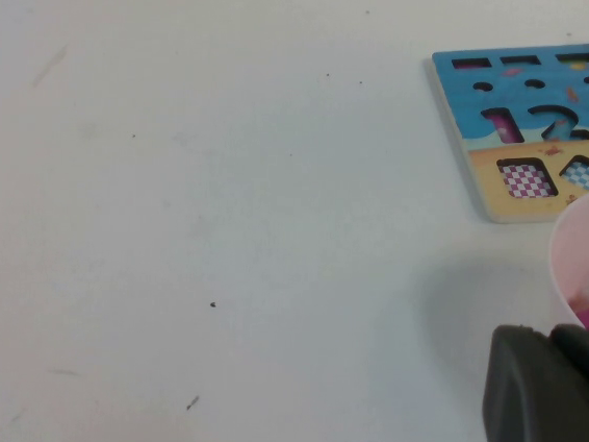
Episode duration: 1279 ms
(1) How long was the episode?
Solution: The episode lasted 1279 ms.
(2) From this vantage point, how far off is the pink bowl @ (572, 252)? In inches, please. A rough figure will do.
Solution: 11 in
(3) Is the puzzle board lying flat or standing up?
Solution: lying flat
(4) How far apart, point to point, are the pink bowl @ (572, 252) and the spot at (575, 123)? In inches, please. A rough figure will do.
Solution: 6 in
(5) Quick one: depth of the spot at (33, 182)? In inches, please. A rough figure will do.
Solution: 16 in
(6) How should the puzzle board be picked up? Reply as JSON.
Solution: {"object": "puzzle board", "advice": "Grip it by an outer edge and keep it level so nothing in it falls out."}
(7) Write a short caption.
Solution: A colourful puzzle board and a pink container sit at the right side of a marked white surface.
